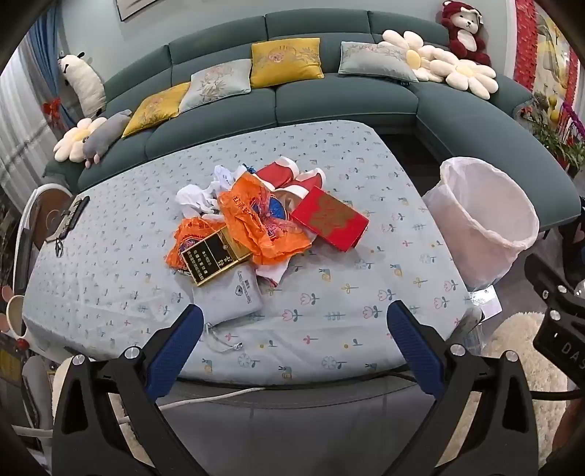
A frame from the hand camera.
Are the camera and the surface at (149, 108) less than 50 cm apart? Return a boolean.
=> False
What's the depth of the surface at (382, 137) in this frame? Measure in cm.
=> 121.9 cm from the camera.
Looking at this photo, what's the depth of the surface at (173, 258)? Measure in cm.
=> Roughly 31.5 cm from the viewpoint.
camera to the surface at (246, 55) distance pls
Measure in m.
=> I'd say 1.045 m.
